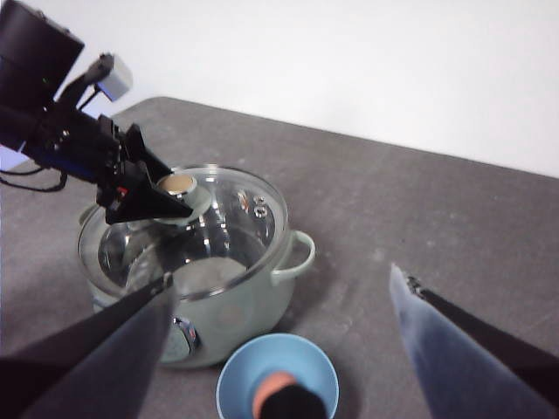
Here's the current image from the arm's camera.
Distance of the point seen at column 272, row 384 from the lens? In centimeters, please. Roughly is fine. 41 cm
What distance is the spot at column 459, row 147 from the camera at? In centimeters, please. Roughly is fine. 78 cm
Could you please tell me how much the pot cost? I can't tell the pot's price from a photo.
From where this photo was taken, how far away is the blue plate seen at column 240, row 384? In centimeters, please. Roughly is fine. 42 cm
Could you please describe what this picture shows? A black robotic gripper holds the knob of a glass lid on a pale green pot, with a blue dish nearby on a dark surface and the blurry jaws of another gripper in the foreground.
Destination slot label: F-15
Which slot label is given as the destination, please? Slot F-15
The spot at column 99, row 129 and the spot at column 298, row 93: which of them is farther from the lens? the spot at column 298, row 93
